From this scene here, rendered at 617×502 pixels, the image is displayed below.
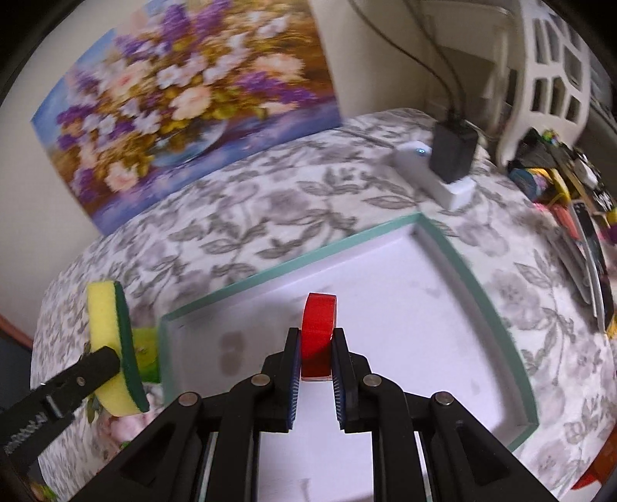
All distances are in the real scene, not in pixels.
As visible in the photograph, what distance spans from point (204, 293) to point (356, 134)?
35.0 centimetres

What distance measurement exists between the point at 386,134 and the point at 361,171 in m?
0.127

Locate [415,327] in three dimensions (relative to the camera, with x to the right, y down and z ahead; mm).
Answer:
(88, 48, 186)

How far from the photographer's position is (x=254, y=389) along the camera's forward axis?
72 millimetres

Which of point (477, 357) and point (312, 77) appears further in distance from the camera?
point (312, 77)

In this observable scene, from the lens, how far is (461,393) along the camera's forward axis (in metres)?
0.148

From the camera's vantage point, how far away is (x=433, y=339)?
0.177 meters

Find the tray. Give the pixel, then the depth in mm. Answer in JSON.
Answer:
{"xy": [292, 267], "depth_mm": 218}

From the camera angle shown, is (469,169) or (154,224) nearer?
(469,169)

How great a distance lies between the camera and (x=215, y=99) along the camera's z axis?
29.6 cm

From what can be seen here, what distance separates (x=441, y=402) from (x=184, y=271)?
0.997ft

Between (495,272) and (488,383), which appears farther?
(495,272)

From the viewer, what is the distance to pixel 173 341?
0.217 metres

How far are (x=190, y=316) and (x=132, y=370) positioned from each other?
0.111 metres

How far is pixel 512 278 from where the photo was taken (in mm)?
184

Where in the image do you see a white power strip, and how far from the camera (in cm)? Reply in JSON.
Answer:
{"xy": [435, 178], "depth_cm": 23.7}

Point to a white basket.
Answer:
[547,73]

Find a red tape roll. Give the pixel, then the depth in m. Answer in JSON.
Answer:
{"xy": [317, 328], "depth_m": 0.113}

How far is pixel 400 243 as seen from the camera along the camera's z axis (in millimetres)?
232

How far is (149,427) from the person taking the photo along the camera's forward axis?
0.157 ft

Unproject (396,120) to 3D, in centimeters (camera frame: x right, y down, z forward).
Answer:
(16.4, -29.7, 37.5)
